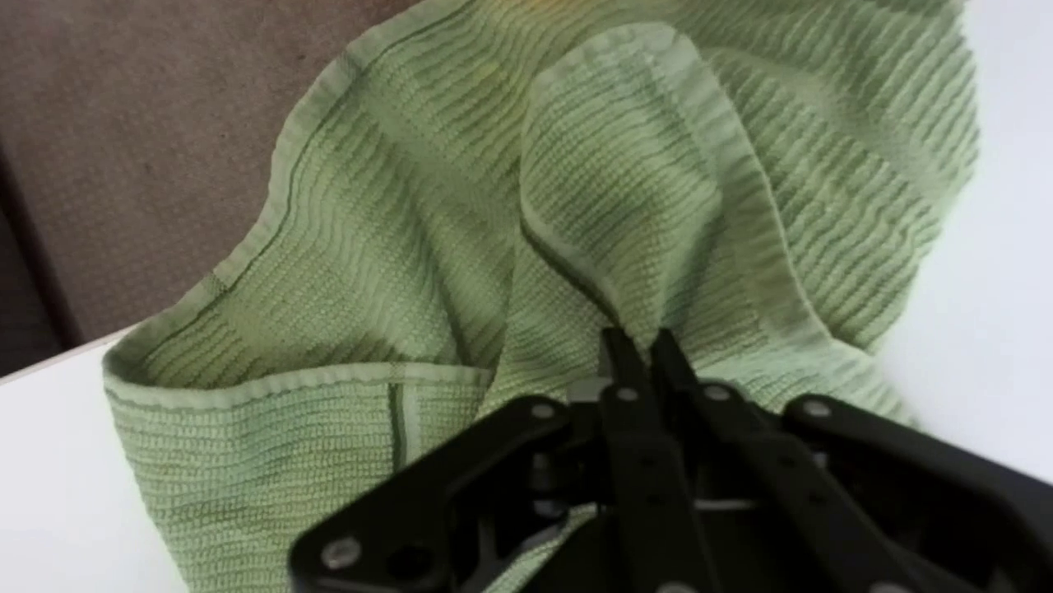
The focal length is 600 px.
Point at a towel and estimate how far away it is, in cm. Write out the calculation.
Position in the image: (394, 246)
Endpoints: (103, 361), (979, 135)
Size in pixels = √((979 − 103)² + (361 − 135)²) = 905 px
Actual size ≈ 25.4 cm
Depth = focal length × actual size ÷ size in pixels = 600 × 25.4 ÷ 905 = 16.8 cm
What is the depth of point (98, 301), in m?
1.07
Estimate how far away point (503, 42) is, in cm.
19.1
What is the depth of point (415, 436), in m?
0.18
